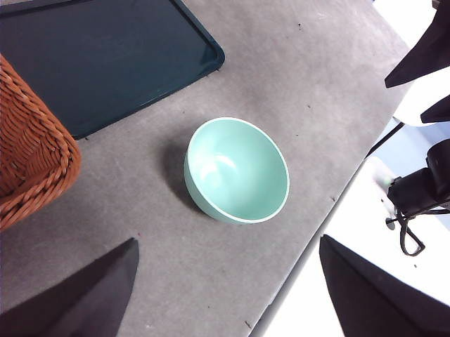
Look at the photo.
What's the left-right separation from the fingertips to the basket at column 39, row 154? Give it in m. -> left 0.153
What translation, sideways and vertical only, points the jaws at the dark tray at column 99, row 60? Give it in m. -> left 0.150 and up 0.059
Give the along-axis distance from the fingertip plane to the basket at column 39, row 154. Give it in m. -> 0.139
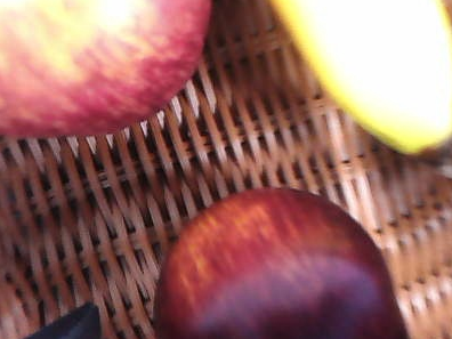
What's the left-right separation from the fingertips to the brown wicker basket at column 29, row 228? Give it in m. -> left 0.076
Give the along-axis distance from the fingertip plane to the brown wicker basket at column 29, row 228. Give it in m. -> 0.036
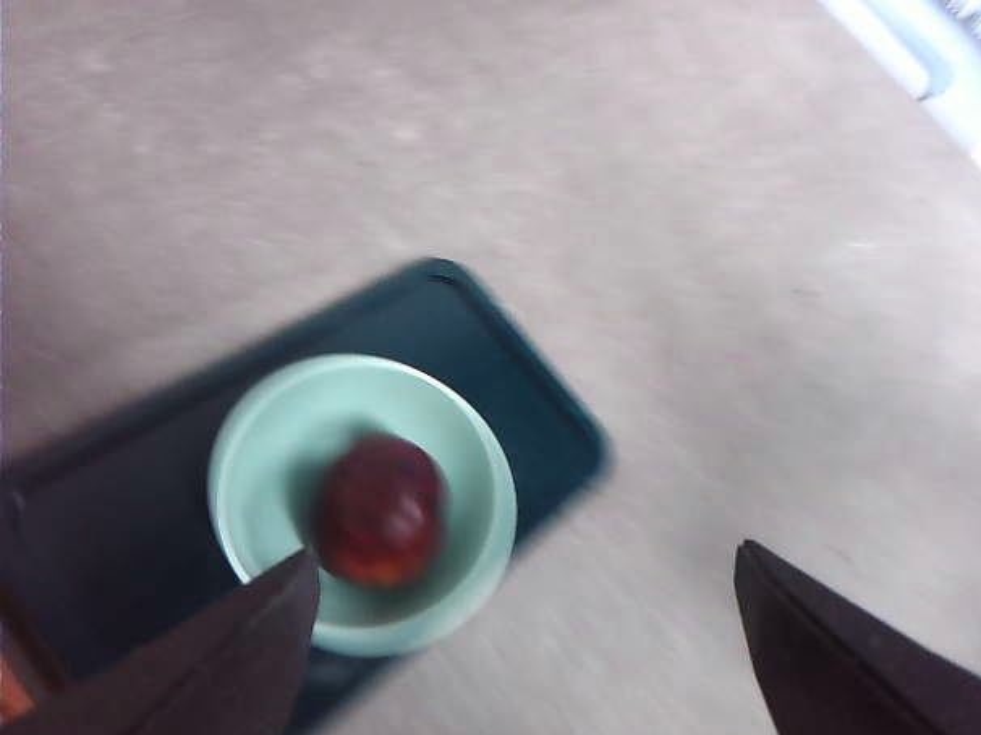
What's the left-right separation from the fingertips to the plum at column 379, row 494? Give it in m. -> left 0.065
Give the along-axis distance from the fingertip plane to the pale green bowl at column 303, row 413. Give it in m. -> 0.210
